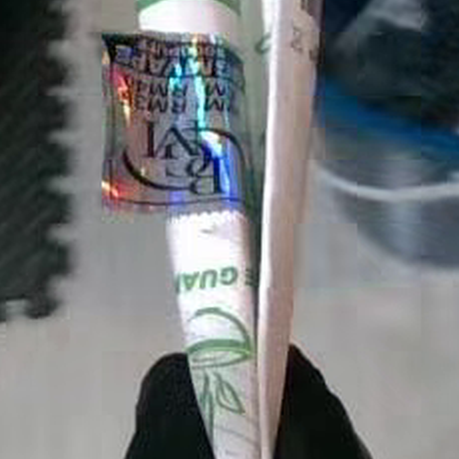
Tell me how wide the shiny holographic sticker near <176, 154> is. 1.5 cm
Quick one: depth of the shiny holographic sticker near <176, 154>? 8.8 cm
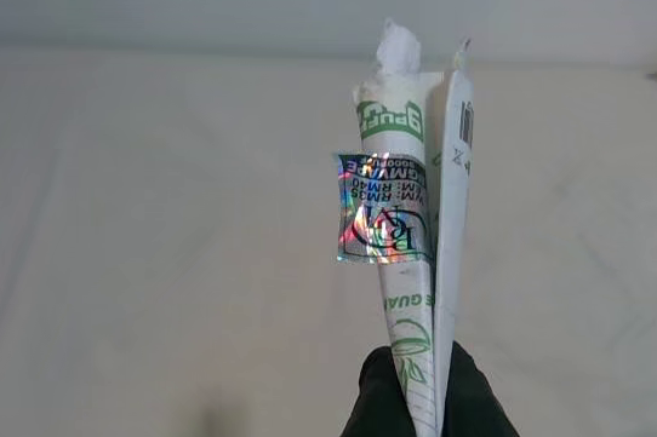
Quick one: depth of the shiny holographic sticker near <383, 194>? 9.0 cm
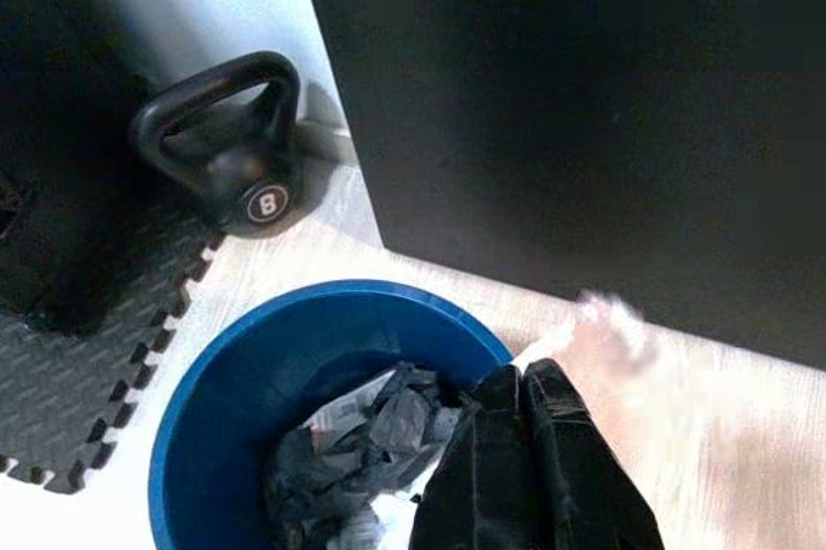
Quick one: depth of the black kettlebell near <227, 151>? 75.6 cm
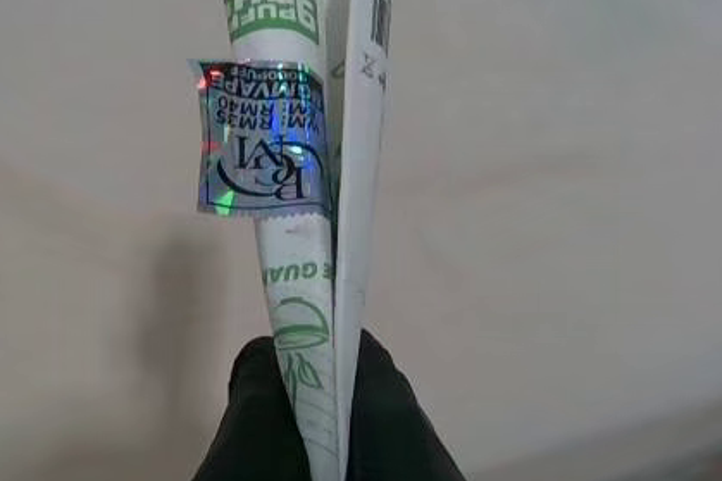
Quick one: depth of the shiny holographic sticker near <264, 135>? 8.0 cm
